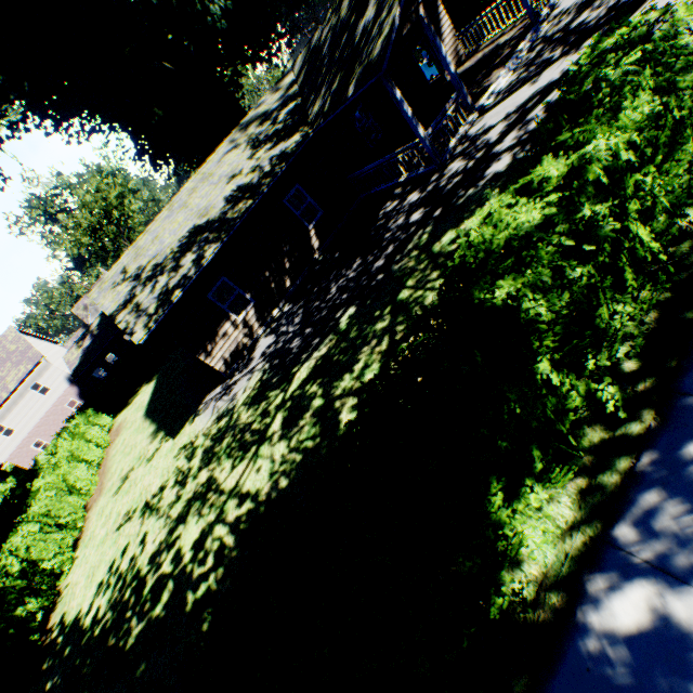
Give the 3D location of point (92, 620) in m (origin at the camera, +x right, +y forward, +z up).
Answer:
(-7.37, 10.05, -7.97)

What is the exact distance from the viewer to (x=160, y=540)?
10.1m

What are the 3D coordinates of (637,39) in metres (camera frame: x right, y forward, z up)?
(4.02, 4.79, 4.24)

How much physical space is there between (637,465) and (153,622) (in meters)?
10.1

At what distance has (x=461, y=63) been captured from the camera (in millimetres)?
17875

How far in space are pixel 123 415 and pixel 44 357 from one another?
1786cm

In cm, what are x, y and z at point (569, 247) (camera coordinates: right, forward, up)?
(216, 337, 96)

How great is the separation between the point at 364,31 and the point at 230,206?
721 cm

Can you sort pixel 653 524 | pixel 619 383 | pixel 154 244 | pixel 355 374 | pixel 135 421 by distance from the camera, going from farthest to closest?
pixel 135 421 > pixel 154 244 > pixel 355 374 > pixel 619 383 > pixel 653 524

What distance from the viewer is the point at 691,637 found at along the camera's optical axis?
2777 millimetres

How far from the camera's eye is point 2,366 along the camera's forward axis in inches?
1405

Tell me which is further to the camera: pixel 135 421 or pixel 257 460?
pixel 135 421

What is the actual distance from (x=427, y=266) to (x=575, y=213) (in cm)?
546

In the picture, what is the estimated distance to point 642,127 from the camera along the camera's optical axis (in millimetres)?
3984

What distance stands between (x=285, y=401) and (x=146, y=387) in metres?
20.5

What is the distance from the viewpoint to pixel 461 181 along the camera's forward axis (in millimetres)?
10375

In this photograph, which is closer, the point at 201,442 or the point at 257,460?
the point at 257,460

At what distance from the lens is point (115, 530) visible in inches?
514

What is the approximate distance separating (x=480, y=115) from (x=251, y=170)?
8.83m

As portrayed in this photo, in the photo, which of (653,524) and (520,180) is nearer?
(653,524)

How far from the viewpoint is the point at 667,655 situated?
2.80 metres

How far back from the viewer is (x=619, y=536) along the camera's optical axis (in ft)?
11.2

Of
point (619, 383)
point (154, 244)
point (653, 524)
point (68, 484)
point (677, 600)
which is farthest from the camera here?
point (68, 484)
